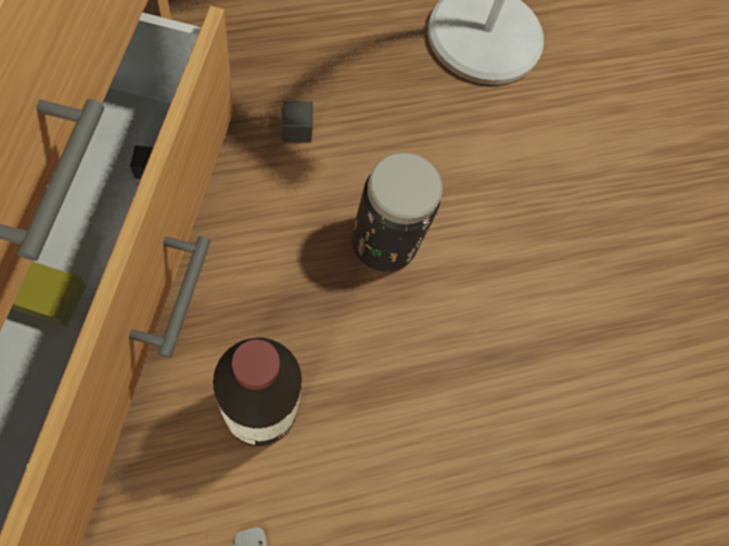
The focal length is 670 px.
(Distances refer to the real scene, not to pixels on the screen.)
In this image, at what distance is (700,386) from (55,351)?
589mm

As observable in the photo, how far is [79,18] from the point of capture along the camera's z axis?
0.408 meters

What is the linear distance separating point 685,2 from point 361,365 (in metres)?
0.607

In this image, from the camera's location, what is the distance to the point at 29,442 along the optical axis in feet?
1.757

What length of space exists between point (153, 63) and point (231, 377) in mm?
328

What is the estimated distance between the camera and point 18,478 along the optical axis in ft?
1.723

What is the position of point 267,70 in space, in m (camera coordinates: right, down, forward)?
(-0.105, -0.218, 0.721)

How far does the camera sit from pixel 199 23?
73.2cm

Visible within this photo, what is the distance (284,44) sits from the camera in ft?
2.414

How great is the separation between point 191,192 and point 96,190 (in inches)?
4.23

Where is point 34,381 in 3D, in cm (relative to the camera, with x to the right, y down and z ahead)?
(-27.7, 9.2, 55.3)

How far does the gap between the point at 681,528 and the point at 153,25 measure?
2.067 ft

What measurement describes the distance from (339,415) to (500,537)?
0.171 meters

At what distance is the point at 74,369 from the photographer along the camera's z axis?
42.4cm

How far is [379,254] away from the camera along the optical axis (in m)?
0.611

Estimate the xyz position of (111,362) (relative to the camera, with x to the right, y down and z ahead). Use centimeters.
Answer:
(-18.2, 6.4, 47.7)

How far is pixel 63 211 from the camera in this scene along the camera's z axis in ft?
2.005

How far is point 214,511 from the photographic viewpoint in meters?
0.554
